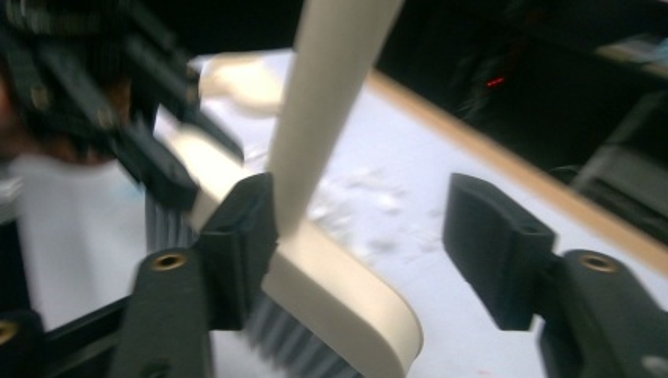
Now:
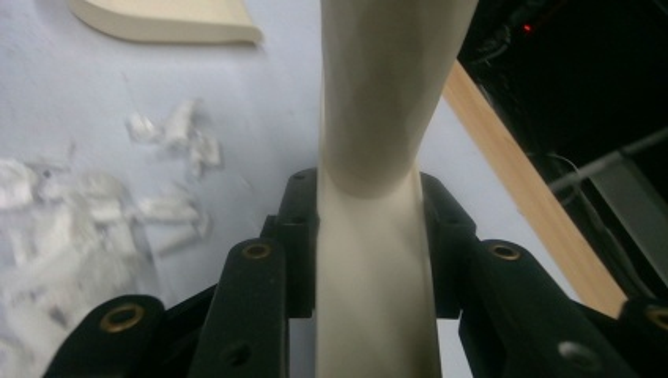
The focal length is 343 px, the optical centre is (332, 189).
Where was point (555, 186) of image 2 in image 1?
[573, 193]
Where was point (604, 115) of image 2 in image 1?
[582, 123]
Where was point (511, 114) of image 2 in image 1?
[509, 149]
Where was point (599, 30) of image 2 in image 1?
[545, 66]
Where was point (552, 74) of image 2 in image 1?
[526, 108]
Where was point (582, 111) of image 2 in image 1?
[563, 126]
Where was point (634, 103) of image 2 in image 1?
[599, 106]
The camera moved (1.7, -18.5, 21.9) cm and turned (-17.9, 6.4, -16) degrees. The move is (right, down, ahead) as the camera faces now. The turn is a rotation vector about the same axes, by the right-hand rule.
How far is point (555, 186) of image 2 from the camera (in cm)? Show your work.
In image 1: (573, 193)
Lens distortion: small
With the camera's turn undone = (573, 193) rotated by (17.9, -6.4, 16) degrees = (528, 147)
Shift in y = 147 - 186 = -39 px
Pixels from centre = 147 - 189 = -42 px
Depth = (focal length × move down - pixels from centre × move ahead) / shift = (343 × (-18.5) - (-42) × 21.9) / (-39) = (-6345.5 - (-919.8)) / (-39) = -5425.7 / (-39) = 139.1 cm
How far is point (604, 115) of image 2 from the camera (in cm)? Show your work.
In image 1: (582, 123)
Lens distortion: small
With the camera's turn undone = (582, 123) rotated by (17.9, -6.4, 16) degrees = (567, 83)
Shift in x = 567 - 604 = -37 px
Pixels from centre = 567 - 332 = 235 px
Depth = (focal length × move right - pixels from centre × move ahead) / shift = (343 × 1.7 - 235 × 21.9) / (-37) = (583.1 - 5146.5) / (-37) = -4563.4 / (-37) = 123.3 cm
